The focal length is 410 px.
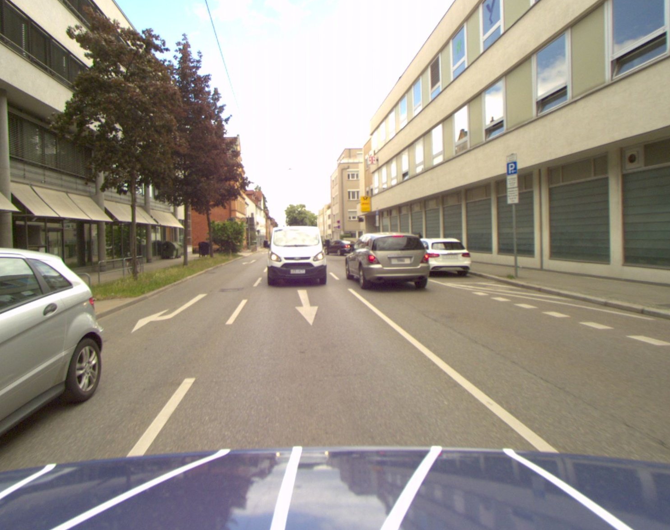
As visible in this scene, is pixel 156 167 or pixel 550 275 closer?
pixel 156 167

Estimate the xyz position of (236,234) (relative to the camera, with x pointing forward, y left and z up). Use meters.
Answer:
(37.51, 9.39, 2.94)

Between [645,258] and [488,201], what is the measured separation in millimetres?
9163

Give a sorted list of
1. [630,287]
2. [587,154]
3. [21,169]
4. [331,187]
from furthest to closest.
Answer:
[331,187] > [21,169] > [587,154] > [630,287]

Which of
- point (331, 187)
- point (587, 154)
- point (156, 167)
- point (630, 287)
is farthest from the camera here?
point (331, 187)

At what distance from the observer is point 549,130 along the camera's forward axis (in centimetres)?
1414

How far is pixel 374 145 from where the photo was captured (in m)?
42.1

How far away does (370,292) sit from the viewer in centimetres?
1179

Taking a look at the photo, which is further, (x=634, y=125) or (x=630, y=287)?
(x=630, y=287)

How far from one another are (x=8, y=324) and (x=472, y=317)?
7.72 m

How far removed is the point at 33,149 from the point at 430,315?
17243 millimetres

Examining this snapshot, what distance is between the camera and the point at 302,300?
11.0 meters

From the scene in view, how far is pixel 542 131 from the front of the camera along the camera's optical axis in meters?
14.5

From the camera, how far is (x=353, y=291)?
42.2ft

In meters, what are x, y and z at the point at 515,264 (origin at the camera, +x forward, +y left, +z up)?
(18.43, -7.58, 0.06)

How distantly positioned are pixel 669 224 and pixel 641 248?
1.12 metres

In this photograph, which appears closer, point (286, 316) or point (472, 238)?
point (286, 316)

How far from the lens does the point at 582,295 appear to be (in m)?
10.7

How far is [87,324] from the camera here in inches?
162

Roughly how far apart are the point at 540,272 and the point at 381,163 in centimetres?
2482

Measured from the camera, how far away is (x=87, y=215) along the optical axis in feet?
59.7

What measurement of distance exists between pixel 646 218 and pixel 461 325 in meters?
7.83

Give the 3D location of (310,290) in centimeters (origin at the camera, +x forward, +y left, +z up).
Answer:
(1310, 86, -77)
